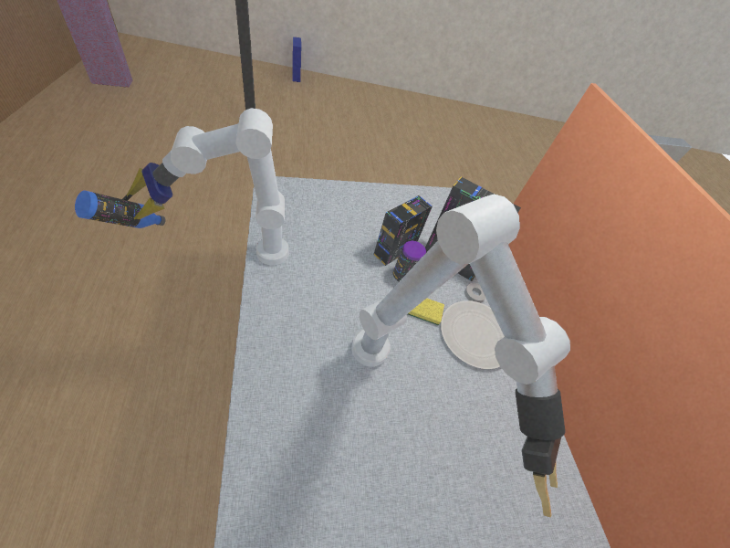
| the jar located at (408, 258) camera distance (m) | 1.111 |
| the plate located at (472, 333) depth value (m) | 1.127 |
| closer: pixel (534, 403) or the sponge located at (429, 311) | pixel (534, 403) |
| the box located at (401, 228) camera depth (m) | 1.113 |
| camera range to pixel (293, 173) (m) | 2.735 |
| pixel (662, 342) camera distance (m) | 1.022 |
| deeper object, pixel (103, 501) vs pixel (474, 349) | pixel (103, 501) |
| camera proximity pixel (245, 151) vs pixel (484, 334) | pixel (245, 151) |
